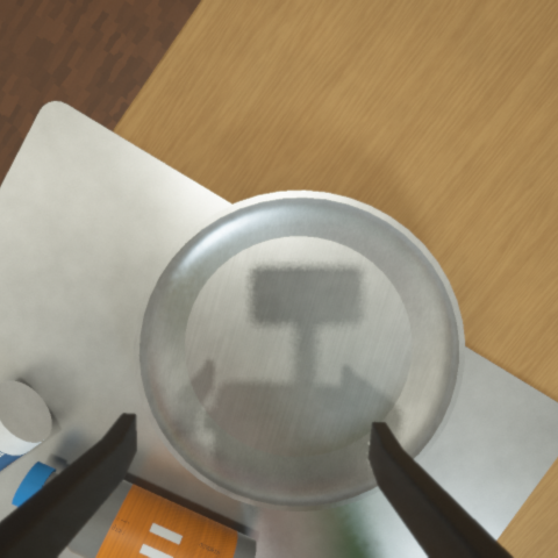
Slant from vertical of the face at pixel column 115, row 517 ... 47°
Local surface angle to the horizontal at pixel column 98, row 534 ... 15°
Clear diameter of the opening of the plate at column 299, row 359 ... 21.6 cm
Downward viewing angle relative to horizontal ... 82°
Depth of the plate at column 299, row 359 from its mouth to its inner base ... 2.0 cm
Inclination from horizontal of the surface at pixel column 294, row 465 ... 20°
